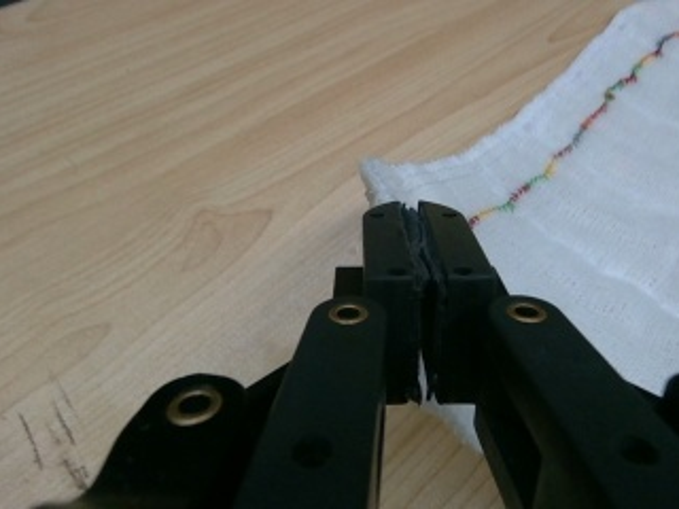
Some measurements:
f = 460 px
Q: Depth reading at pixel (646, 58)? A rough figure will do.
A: About 226 mm.
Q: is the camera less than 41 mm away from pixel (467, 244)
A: No.
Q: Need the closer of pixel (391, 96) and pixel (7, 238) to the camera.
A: Pixel (7, 238).
